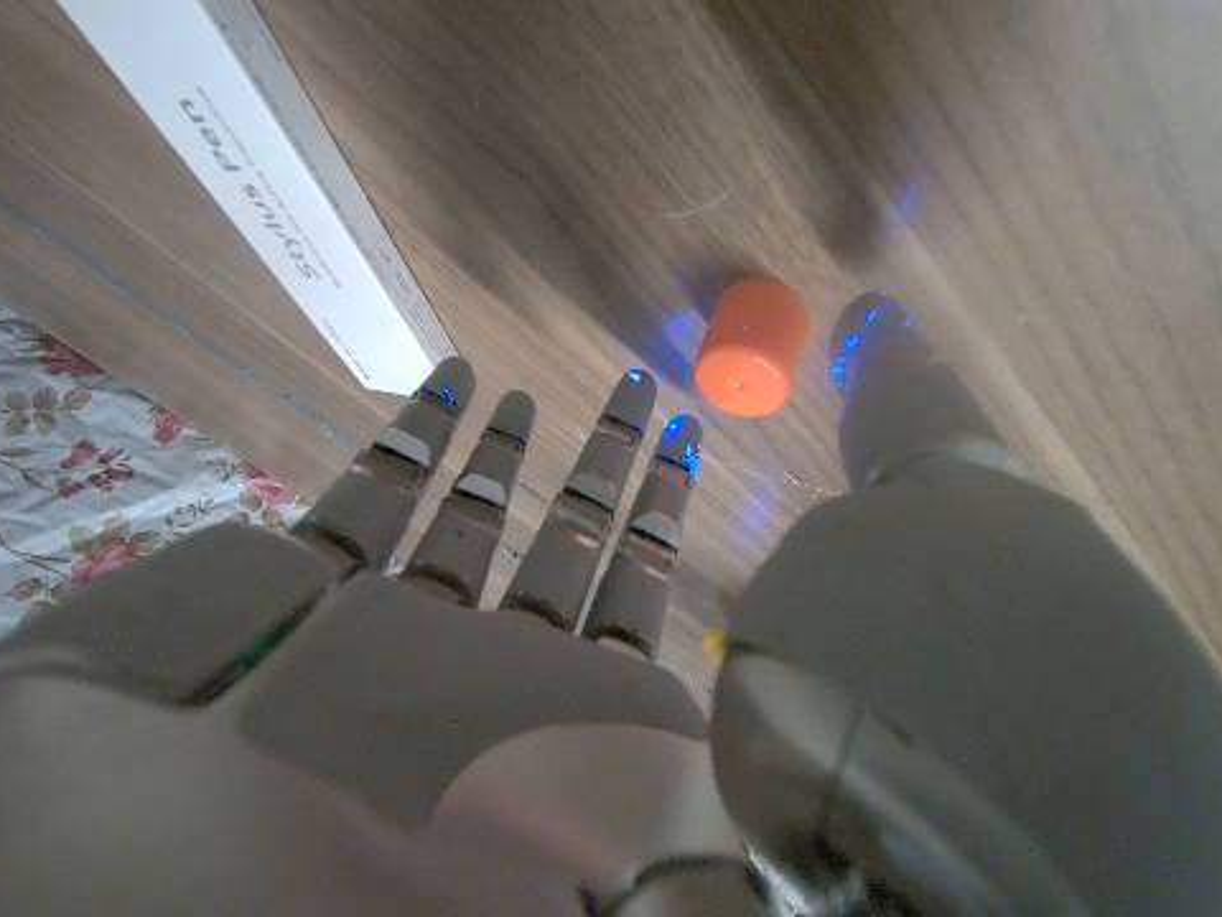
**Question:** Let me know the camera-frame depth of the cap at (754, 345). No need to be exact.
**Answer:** 0.14 meters.

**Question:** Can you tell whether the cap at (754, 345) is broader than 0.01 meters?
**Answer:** Yep.

